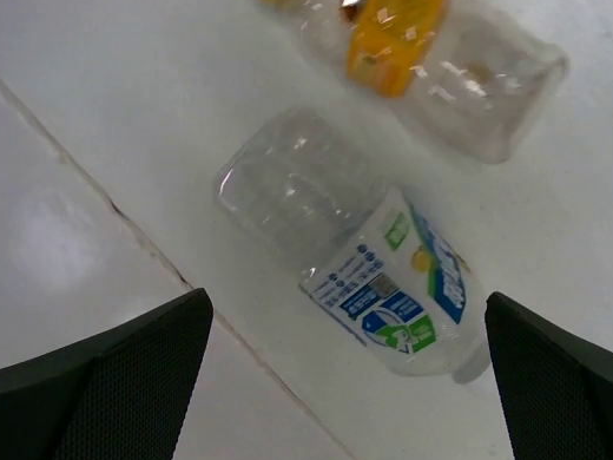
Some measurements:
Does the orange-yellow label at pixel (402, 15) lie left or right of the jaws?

right

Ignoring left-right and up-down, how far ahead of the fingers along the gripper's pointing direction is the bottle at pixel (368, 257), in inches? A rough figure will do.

about 2 inches

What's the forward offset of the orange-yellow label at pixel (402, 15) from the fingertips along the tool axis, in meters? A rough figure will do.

about 0.11 meters

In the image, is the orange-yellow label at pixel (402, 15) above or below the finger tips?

above

